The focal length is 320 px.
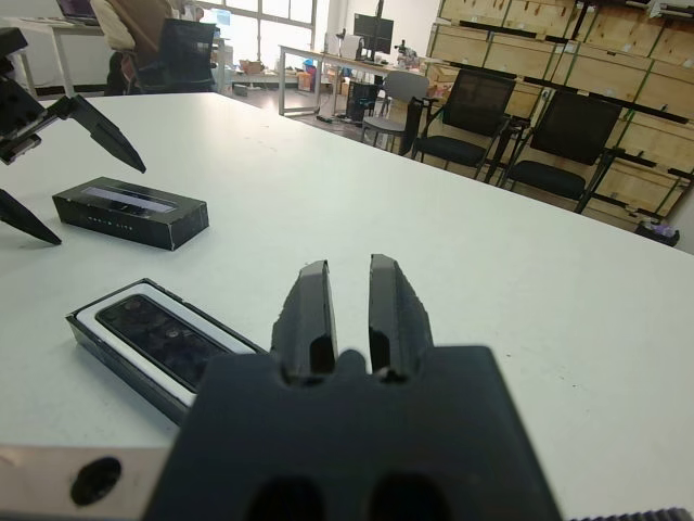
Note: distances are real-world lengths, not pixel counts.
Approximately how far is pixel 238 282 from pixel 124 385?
0.342 ft

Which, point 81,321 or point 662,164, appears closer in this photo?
point 81,321

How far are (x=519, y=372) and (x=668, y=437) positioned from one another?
3.87 inches

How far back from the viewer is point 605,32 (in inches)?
77.91

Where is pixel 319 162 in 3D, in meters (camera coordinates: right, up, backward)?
(-0.067, 0.199, -0.552)

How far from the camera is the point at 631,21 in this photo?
1.882 metres

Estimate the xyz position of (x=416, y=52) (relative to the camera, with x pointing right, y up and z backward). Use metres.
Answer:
(0.626, 2.417, -3.435)

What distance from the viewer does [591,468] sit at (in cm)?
17.7

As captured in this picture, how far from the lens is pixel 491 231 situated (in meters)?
0.432

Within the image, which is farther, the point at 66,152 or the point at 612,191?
the point at 612,191

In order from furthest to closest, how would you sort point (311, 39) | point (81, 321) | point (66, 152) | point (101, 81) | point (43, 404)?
point (311, 39)
point (101, 81)
point (66, 152)
point (81, 321)
point (43, 404)

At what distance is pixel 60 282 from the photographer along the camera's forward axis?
8.71 inches

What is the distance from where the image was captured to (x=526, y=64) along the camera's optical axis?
88.80 inches

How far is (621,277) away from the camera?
0.383 meters

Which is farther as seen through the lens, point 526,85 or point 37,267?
point 526,85

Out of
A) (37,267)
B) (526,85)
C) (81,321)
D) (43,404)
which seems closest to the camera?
(43,404)

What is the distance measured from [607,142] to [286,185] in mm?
2410

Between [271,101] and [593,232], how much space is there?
4.016 m

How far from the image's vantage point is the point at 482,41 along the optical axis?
2.391 metres

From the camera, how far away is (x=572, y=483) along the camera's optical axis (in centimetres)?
16.9

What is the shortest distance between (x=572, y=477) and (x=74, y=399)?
0.861ft

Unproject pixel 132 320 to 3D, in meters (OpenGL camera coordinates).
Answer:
(-0.129, -0.024, -0.184)

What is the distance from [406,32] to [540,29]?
1.737 m
